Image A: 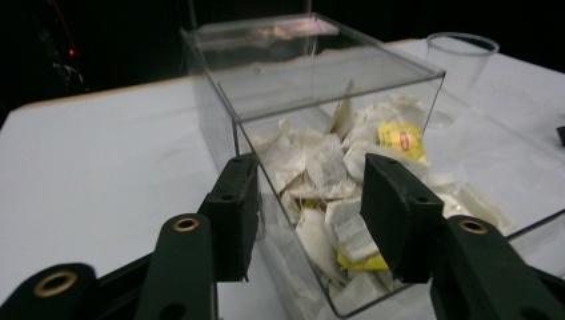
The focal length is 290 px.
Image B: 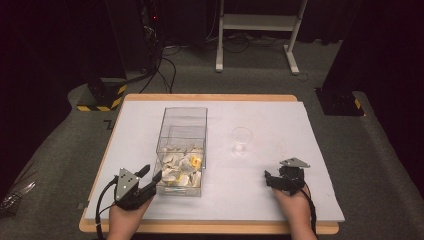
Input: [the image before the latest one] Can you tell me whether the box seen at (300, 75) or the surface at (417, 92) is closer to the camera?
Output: the surface at (417, 92)
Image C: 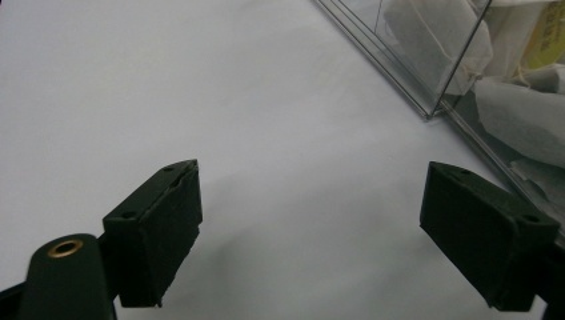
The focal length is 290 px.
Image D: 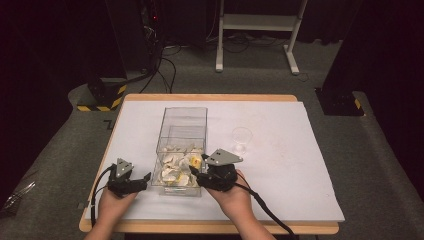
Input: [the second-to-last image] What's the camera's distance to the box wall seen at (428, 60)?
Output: 0.124 m
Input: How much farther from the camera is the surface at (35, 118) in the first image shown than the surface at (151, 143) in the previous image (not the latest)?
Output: 0.230 m
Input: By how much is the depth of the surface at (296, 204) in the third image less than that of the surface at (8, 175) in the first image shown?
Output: 0.169 m
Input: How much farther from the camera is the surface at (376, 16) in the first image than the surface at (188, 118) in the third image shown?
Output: 1.512 m
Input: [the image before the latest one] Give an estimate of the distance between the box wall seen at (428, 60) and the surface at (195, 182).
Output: 0.109 m
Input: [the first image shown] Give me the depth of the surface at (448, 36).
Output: 0.330 m
